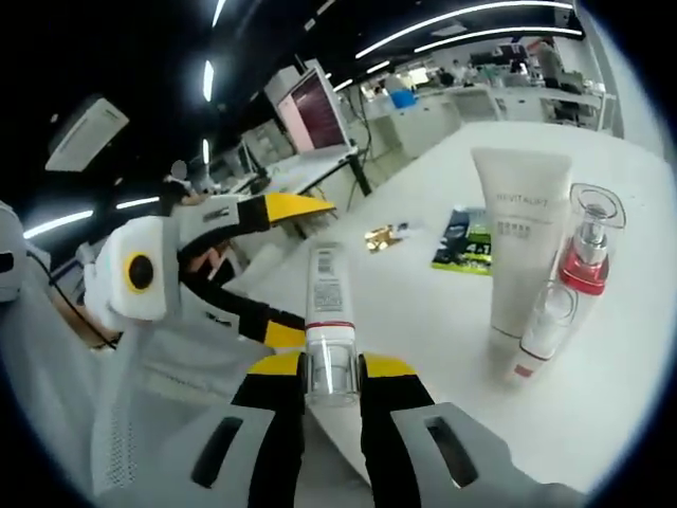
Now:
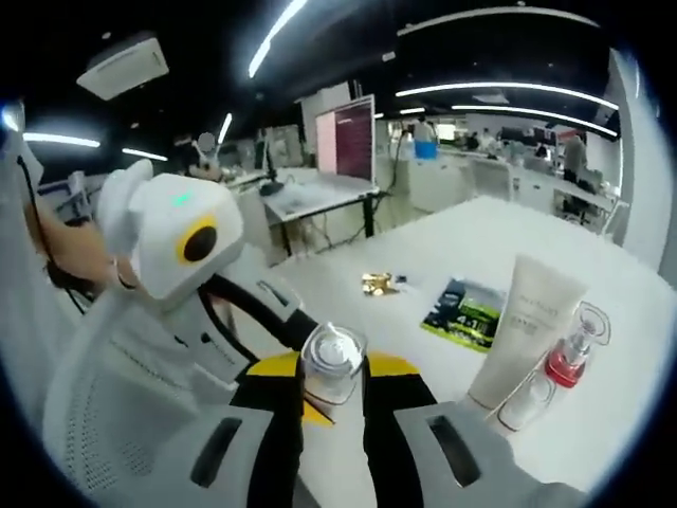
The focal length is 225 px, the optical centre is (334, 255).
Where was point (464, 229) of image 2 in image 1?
[457, 159]
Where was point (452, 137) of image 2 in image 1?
[426, 79]
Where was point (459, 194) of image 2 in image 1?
[448, 129]
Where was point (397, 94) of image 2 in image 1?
[357, 56]
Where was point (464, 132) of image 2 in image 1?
[436, 71]
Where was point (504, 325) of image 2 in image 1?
[494, 236]
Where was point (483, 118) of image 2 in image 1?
[449, 51]
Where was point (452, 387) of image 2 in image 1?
[475, 322]
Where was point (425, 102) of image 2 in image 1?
[387, 54]
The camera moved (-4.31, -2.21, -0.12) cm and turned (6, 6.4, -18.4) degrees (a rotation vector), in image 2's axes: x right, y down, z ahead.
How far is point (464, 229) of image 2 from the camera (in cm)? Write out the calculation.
In image 1: (457, 159)
Lens distortion: too large to triangulate
Depth ≈ 59.8 cm
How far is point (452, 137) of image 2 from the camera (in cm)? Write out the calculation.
In image 1: (426, 79)
Lens distortion: too large to triangulate
Depth ≈ 430.6 cm
